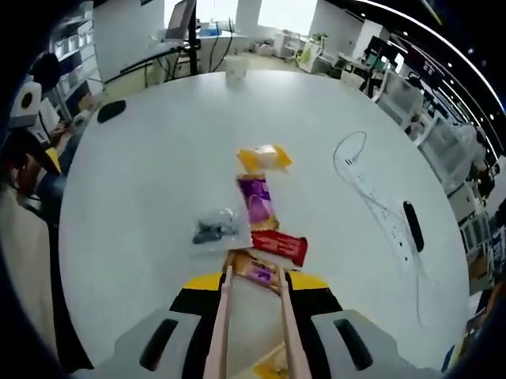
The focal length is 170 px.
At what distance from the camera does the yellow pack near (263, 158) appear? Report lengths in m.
Roughly 0.24 metres from the viewpoint.
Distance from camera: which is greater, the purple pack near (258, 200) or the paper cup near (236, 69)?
The paper cup.
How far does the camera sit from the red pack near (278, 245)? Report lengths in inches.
The red pack near (278, 245) sits about 7 inches away.
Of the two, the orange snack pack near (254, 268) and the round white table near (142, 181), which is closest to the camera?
The orange snack pack is the nearer one.
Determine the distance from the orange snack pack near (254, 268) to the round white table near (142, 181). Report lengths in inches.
Close to 8 inches.
